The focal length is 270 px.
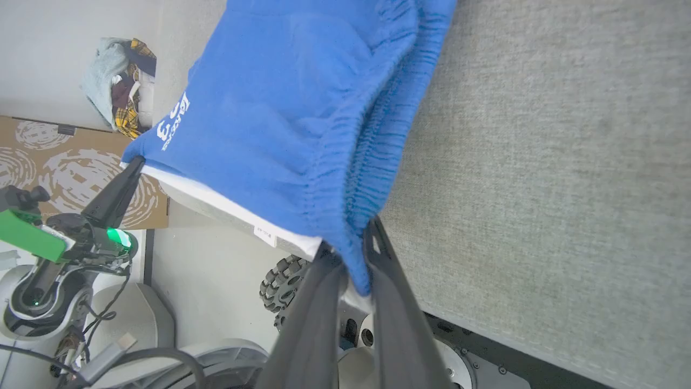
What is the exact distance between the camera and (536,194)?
0.356ft

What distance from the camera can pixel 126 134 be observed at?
138.0 cm

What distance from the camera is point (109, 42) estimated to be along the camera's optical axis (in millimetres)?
1199

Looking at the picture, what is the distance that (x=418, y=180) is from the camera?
14.3 centimetres

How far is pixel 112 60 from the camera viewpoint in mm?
1206

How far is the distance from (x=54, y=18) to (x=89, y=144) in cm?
71.3

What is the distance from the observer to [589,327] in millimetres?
101

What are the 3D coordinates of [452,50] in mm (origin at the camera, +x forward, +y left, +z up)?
(125, -50, 67)

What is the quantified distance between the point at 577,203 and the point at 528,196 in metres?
0.016

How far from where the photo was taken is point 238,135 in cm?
19.0

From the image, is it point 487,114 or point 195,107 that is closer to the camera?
point 487,114

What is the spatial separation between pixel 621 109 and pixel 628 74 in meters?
0.012

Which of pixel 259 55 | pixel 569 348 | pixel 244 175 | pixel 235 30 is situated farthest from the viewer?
pixel 235 30

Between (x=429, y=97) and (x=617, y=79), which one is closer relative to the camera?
(x=617, y=79)

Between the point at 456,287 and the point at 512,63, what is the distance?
0.349 feet

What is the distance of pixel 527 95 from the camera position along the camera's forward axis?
107 millimetres

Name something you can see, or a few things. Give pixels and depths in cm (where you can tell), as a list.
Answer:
- cardboard box (65, 162): 127.8 cm
- garment (302, 108): 16.0 cm
- small white tag (264, 233)

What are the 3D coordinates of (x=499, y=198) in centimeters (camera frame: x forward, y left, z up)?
(11.8, -6.8, -0.3)
